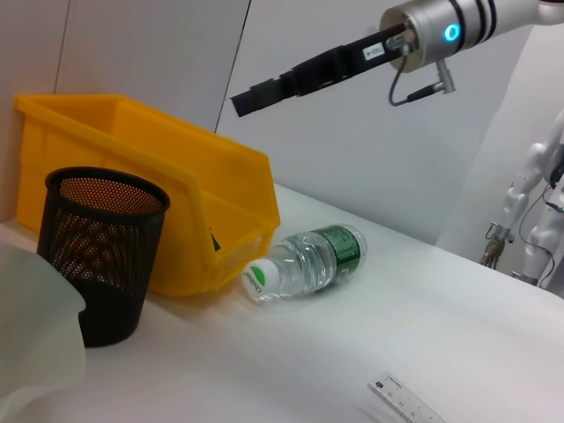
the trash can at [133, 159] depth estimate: 16.8 inches.
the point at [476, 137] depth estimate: 31.4 inches.
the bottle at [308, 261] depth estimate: 20.3 inches.
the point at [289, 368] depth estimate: 16.8 inches.
